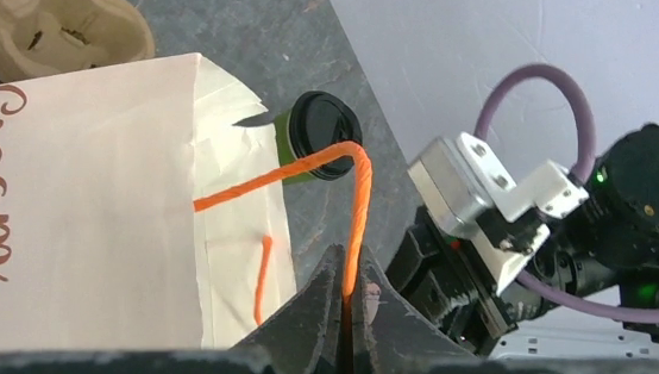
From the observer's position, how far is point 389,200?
0.76 metres

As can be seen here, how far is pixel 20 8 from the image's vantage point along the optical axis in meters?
0.37

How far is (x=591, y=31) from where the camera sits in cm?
63.1

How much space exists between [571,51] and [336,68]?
12.52 inches

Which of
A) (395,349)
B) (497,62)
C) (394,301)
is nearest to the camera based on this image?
(395,349)

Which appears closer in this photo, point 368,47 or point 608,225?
point 608,225

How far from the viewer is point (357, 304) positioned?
97 millimetres

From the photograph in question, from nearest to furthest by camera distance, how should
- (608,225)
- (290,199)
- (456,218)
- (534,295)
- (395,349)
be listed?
(395,349) → (456,218) → (608,225) → (534,295) → (290,199)

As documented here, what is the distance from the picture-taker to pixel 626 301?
306 mm

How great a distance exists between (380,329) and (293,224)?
1.739 ft

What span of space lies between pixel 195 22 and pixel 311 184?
0.23m

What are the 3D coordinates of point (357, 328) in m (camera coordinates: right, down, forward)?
(0.005, 0.024, 0.087)

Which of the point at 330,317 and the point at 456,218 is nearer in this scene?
the point at 330,317

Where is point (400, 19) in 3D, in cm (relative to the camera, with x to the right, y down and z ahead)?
(10.5, -24.8, 75.9)

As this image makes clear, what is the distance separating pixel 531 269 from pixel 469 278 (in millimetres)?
48

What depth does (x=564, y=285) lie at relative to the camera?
287 mm

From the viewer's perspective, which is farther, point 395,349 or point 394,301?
point 394,301

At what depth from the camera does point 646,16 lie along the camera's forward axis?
0.59 m

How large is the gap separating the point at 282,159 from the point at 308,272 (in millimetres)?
163

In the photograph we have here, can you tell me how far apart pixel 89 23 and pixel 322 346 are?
43.2 cm

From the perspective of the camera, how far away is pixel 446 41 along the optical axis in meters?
0.73

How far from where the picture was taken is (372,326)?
0.279 feet

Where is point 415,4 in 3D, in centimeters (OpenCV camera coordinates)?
(12.4, -26.3, 73.5)
